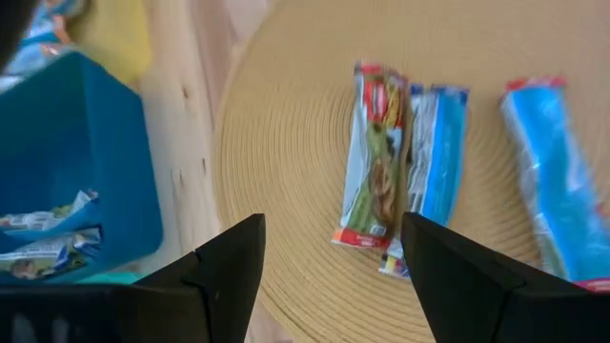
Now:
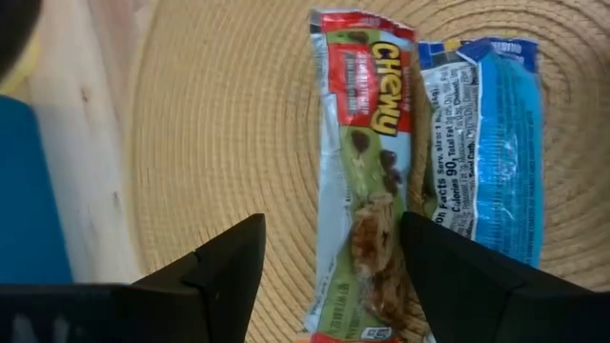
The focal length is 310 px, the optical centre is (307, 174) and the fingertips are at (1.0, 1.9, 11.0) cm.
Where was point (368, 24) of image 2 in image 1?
[384, 72]
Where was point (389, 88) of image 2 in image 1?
[393, 105]
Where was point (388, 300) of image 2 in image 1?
[385, 212]
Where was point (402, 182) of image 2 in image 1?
[396, 152]
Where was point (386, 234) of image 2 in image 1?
[387, 176]
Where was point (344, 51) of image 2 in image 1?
[372, 85]
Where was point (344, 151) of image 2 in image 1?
[368, 131]
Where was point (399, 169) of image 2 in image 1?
[395, 146]
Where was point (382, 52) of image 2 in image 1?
[391, 87]
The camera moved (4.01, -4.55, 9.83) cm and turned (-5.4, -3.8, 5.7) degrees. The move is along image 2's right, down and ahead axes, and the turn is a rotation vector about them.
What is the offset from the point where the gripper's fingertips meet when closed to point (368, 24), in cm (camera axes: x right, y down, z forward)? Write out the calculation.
Match in image 1: (384, 72)
Lens distortion: small
With the camera's turn undone = (384, 72) rotated by (5.4, 3.8, -5.7) degrees = (397, 28)
Disparity in x = 397 - 368 = 29 px
Pixels from centre = 397 - 307 = 90 px
Depth = (focal length * move right - pixels from centre * move ahead) / disparity = (310 * 4.01 - 90 * 9.83) / 29 = (1243.1 - 884.7) / 29 = 358.4 / 29 = 12.4 cm
Right of the camera = (x - centre x) * depth / focal length = (368 - 307) * 12.4 / 310 = 2.4 cm
Down from the camera = (y - centre y) * depth / focal length = (24 - 174) * 12.4 / 310 = -6.0 cm
Offset = (right, down, depth) - fingertips = (2.4, -6.0, 12.4) - (1.0, 1.9, 11.0) = (1.4, -7.9, 1.4) cm
Is that point where the fingertips would close? no
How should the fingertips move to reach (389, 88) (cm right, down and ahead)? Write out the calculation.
Match in image 1: (393, 105)
Lens distortion: small
With the camera's turn undone = (393, 105) rotated by (5.4, 3.8, -5.7) degrees = (409, 62)
Disparity in y = 62 - 88 = -26 px
Pixels from centre = 62 - 174 = -112 px
Depth = (focal length * move down - pixels from centre * move ahead) / disparity = (310 * (-4.55) - (-112) * 9.83) / (-26) = (-1410.5 - (-1100.96)) / (-26) = -309.54 / (-26) = 11.9 cm
Right of the camera = (x - centre x) * depth / focal length = (389 - 307) * 11.9 / 310 = 3.1 cm
Down from the camera = (y - centre y) * depth / focal length = (88 - 174) * 11.9 / 310 = -3.3 cm
Offset = (right, down, depth) - fingertips = (3.1, -3.3, 11.9) - (1.0, 1.9, 11.0) = (2.1, -5.2, 0.9) cm
Is that point where the fingertips would close? no
